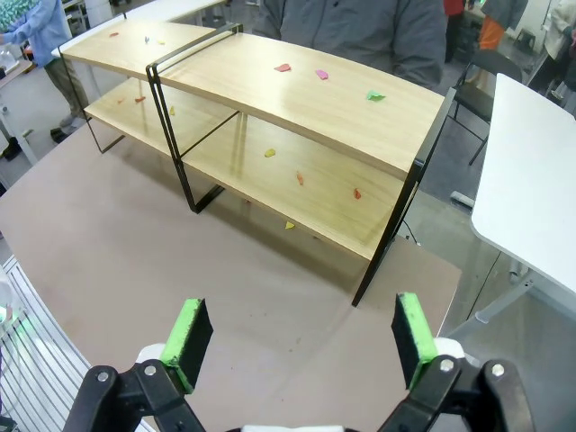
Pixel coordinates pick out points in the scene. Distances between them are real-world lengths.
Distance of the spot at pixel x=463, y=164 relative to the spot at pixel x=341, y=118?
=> Roughly 186.9 cm in a straight line.
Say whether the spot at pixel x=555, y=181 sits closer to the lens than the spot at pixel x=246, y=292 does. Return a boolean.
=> False
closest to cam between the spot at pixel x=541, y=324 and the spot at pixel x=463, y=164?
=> The spot at pixel x=541, y=324 is closer to the camera.
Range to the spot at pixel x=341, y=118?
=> 37.3 cm or so.
